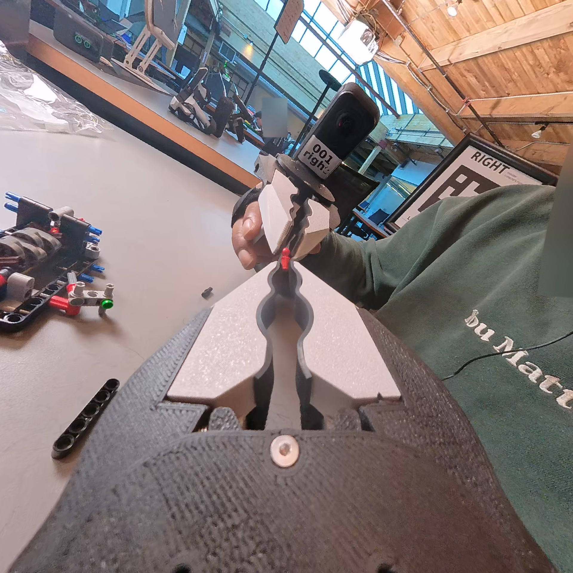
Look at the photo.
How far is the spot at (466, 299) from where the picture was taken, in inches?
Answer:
Approximately 10.0 inches.
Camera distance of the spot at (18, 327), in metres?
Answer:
Maybe 0.135 metres.
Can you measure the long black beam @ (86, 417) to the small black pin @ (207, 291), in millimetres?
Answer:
That's roughly 147 millimetres.
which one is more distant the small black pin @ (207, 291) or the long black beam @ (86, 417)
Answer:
the small black pin
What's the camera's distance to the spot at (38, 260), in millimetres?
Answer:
Close to 157 millimetres.
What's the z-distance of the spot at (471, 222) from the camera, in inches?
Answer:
Roughly 12.1 inches from the viewpoint.
